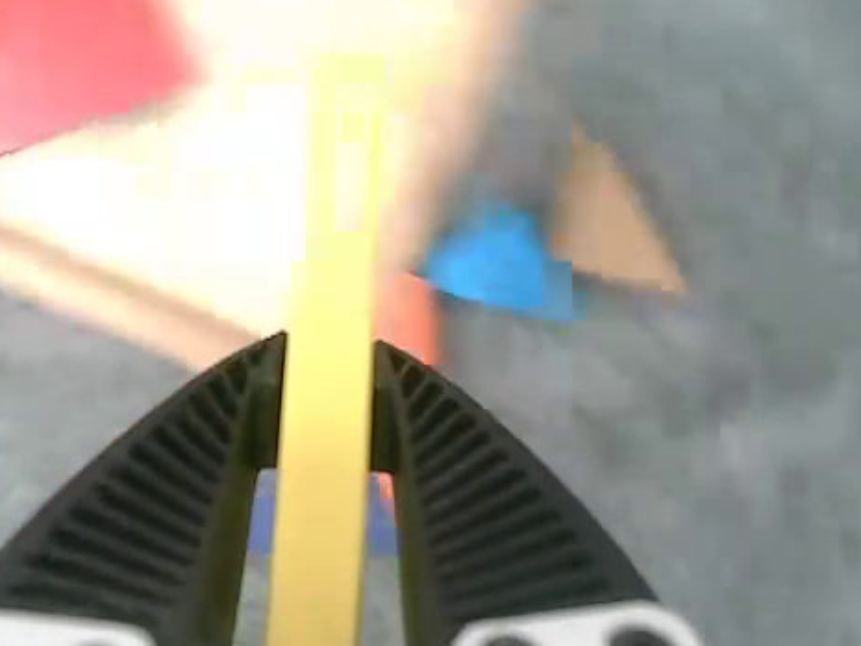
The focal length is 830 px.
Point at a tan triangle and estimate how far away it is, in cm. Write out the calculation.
Location: (606, 223)
Edges: (553, 252), (641, 201)
Span in the image = sqrt((641 - 553)^2 + (252 - 201)^2) = 102 px
True span: about 2.6 cm
Depth = focal length * true span / span in the image = 830 * 2.6 / 102 = 21.2 cm
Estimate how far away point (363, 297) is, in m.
0.112
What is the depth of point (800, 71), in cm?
20.7
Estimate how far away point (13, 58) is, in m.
0.189
